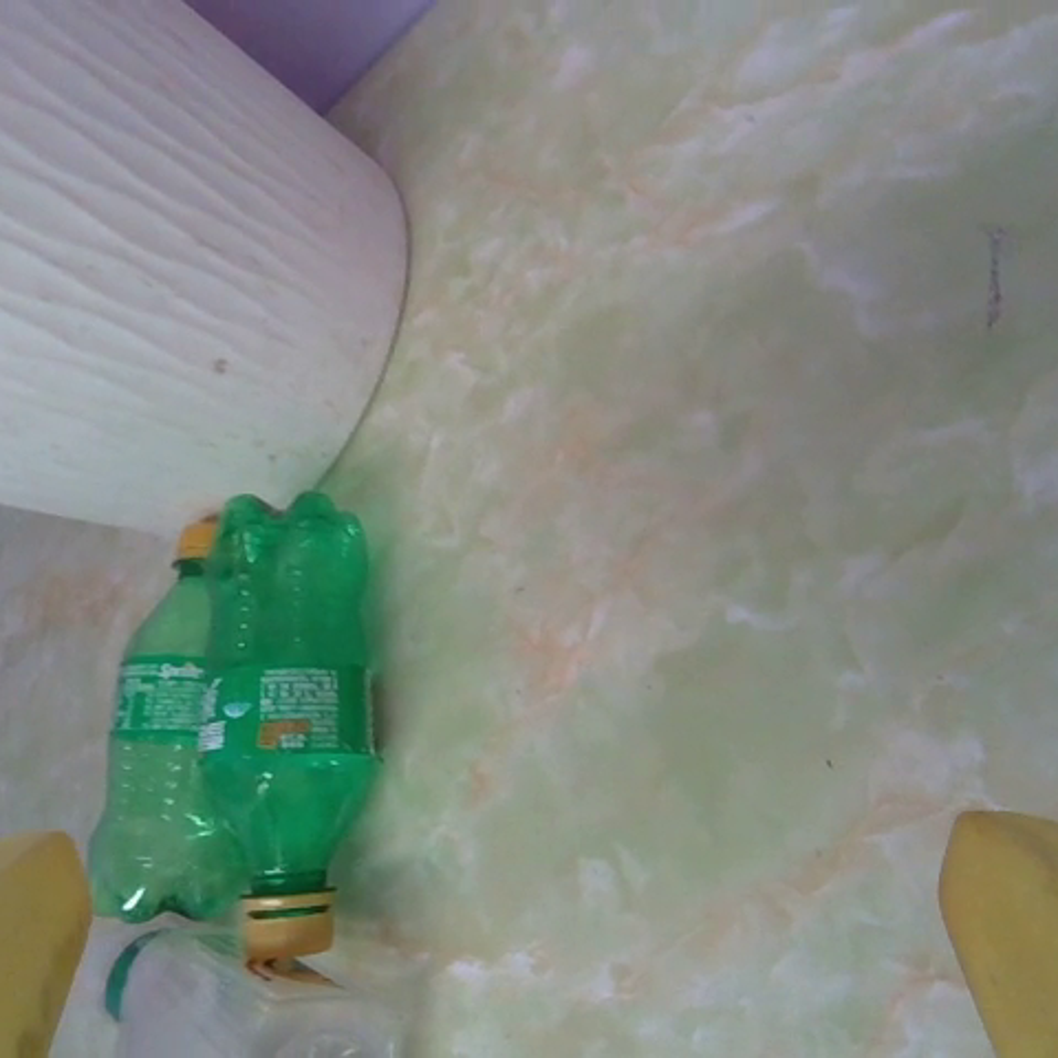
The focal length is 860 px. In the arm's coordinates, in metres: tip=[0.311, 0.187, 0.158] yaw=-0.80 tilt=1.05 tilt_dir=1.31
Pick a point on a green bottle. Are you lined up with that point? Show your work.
Green bottle: at (292, 761)
Where the gripper would land if it went straight down: (946, 871)
Gap right in the image ≈ -0.184 m
Gap up in the image ≈ 0.041 m
Image right, in the arm's axes = (cos(yaw), sin(yaw)) = (cos(-0.80), sin(-0.80)) = (0.697, -0.717)
Image up, in the arm's axes = (-sin(yaw), cos(yaw)) = (0.717, 0.697)
Move = gap right * image right + gap up * image up = -0.184 * (0.697, -0.717) + 0.041 * (0.717, 0.697) = (-0.099, 0.161) m
New position = tip + move = (0.311, 0.187) + (-0.099, 0.161) = (0.212, 0.348) m
Distance to move = sqrt((-0.099)^2 + 0.161^2) = 0.189 m
Lined up (within 0.02 m)? 0.189 >= 0.02, so no
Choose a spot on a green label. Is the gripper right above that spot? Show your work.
Green label: at (159, 684)
Where the gripper would land if it went straight down: (946, 871)
Gap right in the image ≈ -0.254 m
Gap up in the image ≈ 0.077 m
Image right, in the arm's axes = (cos(yaw), sin(yaw)) = (cos(-0.80), sin(-0.80)) = (0.697, -0.717)
Image up, in the arm's axes = (-sin(yaw), cos(yaw)) = (0.717, 0.697)
Move = gap right * image right + gap up * image up = -0.254 * (0.697, -0.717) + 0.077 * (0.717, 0.697) = (-0.122, 0.236) m
New position = tip + move = (0.311, 0.187) + (-0.122, 0.236) = (0.189, 0.423) m
Distance to move = sqrt((-0.122)^2 + 0.236^2) = 0.266 m
Lined up (within 0.02 m)? 0.266 >= 0.02, so no
